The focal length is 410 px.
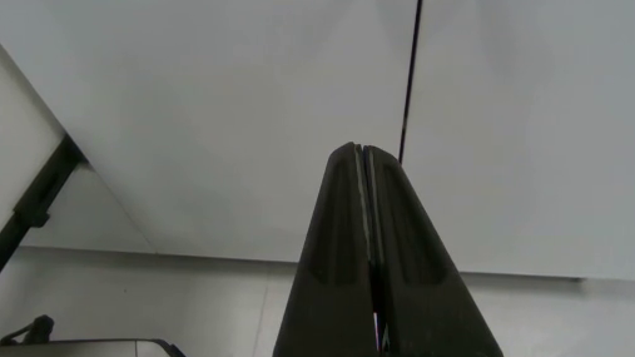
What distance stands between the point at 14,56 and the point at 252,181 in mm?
278

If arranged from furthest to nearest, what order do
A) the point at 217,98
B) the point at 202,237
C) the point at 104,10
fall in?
the point at 202,237
the point at 217,98
the point at 104,10

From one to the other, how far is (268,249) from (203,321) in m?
0.178

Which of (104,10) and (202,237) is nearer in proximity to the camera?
(104,10)

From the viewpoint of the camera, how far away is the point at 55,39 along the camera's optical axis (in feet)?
1.264

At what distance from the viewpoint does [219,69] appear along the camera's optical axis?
40.1 centimetres

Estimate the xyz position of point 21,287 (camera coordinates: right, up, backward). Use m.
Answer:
(-0.547, -0.202, -0.783)

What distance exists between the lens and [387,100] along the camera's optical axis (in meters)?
0.420

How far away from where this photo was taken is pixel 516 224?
0.591 metres

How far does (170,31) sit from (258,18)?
0.083 metres

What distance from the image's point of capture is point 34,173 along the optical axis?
479 mm

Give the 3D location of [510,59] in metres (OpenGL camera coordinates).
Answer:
(0.179, 0.110, -0.372)

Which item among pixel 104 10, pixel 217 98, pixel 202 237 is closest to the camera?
pixel 104 10

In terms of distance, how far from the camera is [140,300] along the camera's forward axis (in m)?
0.752

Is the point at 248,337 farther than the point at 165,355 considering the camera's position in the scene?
Yes

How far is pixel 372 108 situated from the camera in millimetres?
431

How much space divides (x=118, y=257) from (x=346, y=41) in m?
0.661

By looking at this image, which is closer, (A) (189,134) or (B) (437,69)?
(B) (437,69)

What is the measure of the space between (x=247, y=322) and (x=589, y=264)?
587 mm

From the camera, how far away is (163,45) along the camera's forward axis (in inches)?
15.09

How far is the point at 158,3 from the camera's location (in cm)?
35.1

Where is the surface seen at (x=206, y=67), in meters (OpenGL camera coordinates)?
(-0.107, 0.108, -0.401)

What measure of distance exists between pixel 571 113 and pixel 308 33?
28.6cm
